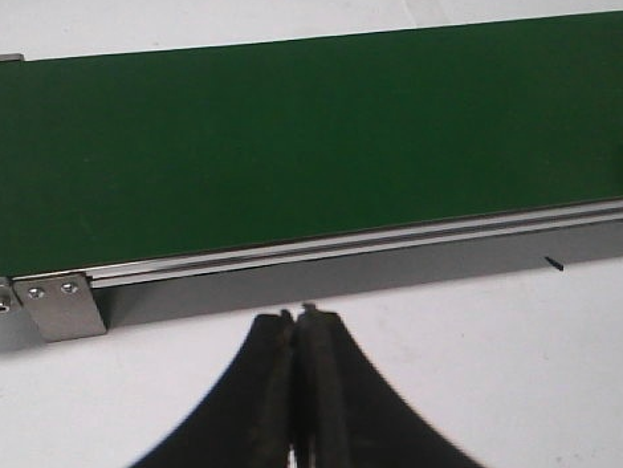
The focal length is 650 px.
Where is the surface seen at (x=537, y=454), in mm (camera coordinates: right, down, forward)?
(120, 117, 356)

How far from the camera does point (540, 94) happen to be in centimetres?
40.3

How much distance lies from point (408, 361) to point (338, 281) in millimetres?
63

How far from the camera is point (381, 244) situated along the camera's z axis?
35.2cm

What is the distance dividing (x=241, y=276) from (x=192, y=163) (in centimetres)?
8.1

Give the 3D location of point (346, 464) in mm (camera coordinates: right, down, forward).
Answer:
(4, 24, 70)

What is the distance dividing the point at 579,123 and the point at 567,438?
0.179m

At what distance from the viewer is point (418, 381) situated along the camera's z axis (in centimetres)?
37.2

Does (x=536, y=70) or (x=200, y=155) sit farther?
(x=536, y=70)

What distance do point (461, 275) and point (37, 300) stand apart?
0.246 m

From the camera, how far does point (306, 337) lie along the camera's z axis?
0.350ft

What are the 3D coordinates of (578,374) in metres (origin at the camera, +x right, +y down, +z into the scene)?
(0.152, 0.080, 0.382)

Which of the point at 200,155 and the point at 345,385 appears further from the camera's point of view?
the point at 200,155

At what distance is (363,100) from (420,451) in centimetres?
33.5

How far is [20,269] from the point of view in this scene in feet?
1.028

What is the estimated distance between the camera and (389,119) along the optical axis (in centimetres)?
38.3

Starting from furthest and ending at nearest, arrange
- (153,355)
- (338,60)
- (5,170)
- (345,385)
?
(338,60), (153,355), (5,170), (345,385)

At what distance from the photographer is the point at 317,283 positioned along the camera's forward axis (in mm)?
401

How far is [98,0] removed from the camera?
1.702ft

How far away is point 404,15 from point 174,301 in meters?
0.313

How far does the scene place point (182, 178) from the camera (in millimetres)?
350

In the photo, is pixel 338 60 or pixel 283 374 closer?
pixel 283 374

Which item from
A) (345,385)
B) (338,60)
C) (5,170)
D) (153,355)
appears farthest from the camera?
(338,60)
